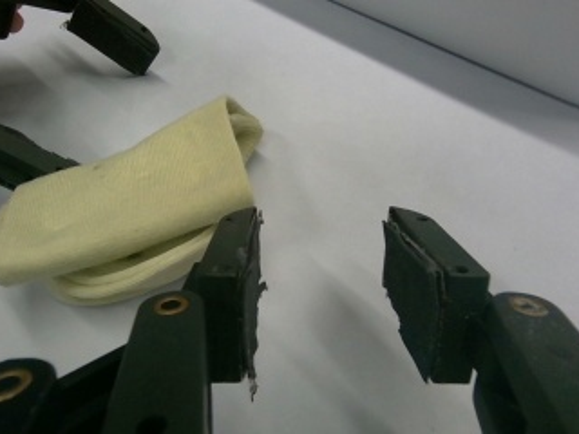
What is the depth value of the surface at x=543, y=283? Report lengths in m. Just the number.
0.131
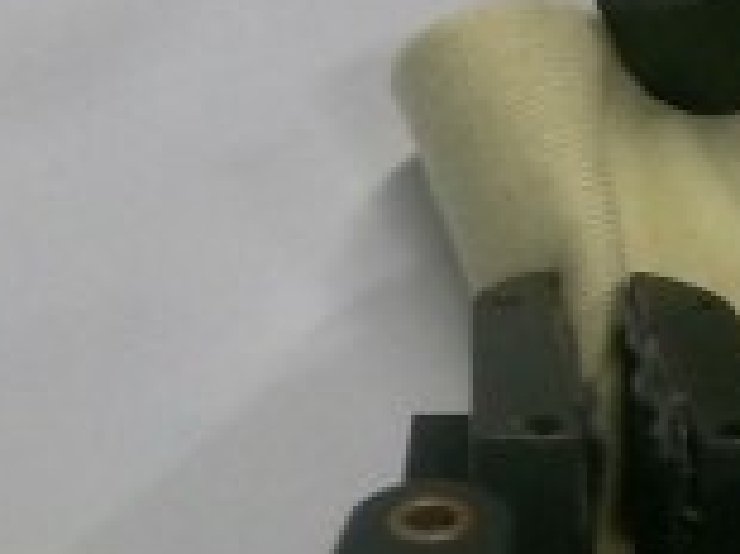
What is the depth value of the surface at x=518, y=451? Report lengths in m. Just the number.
0.071
